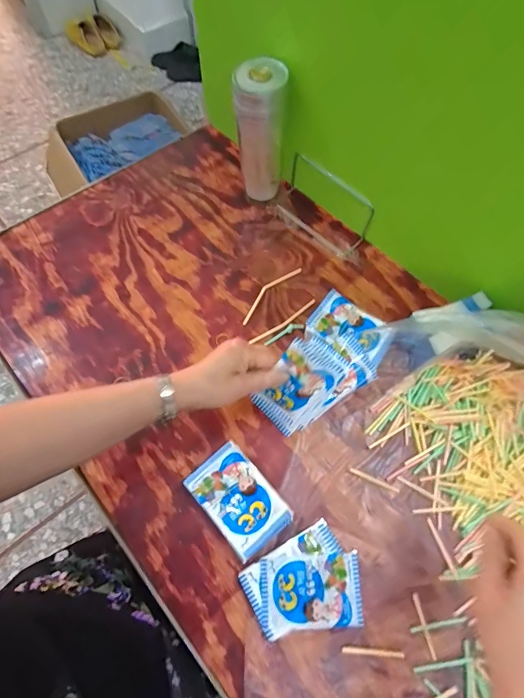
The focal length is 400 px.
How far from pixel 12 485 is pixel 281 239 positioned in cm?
46.5

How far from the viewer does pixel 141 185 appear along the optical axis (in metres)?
0.651

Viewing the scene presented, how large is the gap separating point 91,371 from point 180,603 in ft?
0.950

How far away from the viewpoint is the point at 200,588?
1.400 feet

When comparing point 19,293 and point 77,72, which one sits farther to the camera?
point 77,72

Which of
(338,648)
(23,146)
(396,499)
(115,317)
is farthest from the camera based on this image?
(23,146)

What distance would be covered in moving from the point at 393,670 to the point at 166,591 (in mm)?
244

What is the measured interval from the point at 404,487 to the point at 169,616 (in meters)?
0.297

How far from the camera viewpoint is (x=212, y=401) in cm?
41.7

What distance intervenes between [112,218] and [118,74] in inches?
53.17

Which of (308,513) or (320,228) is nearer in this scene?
(308,513)

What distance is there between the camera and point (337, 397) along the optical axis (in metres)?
0.501

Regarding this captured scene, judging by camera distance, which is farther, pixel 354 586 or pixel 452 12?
pixel 452 12

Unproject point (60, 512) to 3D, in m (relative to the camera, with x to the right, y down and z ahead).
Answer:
(-0.512, 0.415, 1.016)

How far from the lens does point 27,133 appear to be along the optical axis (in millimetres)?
1552

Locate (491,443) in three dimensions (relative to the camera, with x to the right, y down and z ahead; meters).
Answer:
(0.280, 0.115, 0.488)

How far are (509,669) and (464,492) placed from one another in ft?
0.681

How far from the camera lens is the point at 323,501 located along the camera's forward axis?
46.3 centimetres

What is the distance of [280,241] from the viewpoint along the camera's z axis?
0.617 meters

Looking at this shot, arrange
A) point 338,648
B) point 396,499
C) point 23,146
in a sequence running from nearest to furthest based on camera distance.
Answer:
point 338,648, point 396,499, point 23,146

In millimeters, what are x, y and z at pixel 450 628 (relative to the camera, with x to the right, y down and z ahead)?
(197, 292, 418)

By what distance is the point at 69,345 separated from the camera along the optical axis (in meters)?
0.542

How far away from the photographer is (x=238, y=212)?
0.640 meters
